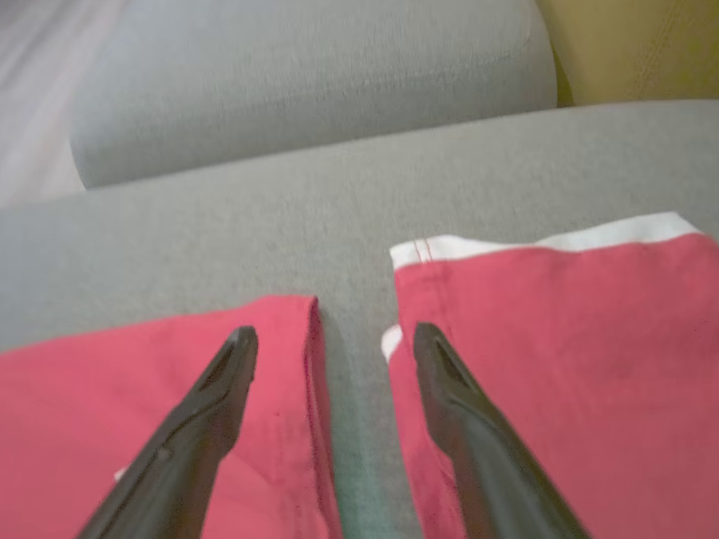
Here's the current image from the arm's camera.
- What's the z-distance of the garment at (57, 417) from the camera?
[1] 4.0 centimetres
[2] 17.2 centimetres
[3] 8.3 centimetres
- 2
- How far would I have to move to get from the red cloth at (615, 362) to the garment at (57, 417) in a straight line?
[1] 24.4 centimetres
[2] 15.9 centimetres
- 1
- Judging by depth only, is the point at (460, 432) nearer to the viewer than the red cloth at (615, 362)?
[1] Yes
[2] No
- 1
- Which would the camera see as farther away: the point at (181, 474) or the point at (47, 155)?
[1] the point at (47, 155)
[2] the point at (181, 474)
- 1
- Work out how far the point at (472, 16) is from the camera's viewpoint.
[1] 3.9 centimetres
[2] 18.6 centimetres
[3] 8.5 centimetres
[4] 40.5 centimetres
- 4
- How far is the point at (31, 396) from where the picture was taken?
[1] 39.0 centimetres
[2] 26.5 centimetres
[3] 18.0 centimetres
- 3
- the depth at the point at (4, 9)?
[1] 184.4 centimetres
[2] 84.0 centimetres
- 1
